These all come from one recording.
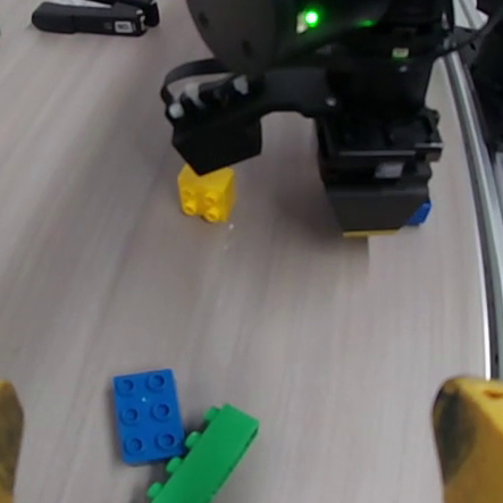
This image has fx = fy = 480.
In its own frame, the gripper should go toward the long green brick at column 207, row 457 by zero inches left and four inches down.
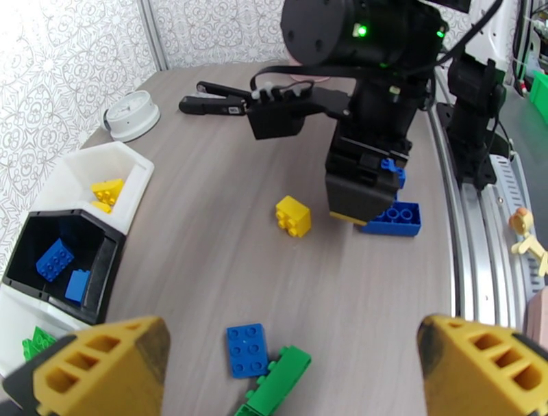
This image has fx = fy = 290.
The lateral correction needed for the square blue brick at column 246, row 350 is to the left.
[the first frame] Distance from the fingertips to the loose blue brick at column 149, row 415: six inches.
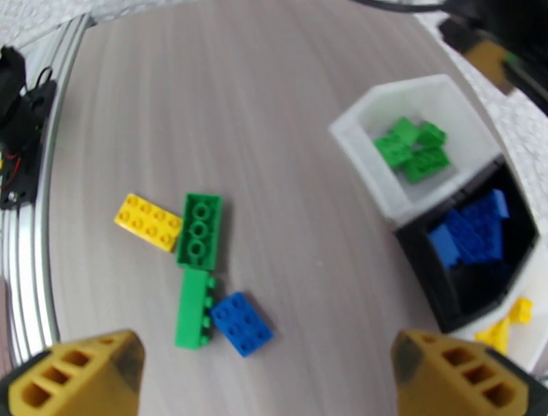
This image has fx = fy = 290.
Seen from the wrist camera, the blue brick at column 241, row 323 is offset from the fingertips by one inch left.
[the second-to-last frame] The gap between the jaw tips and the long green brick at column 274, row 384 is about five inches.
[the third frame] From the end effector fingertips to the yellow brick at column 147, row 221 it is eight inches.
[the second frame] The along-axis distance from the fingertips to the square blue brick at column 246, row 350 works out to three inches.
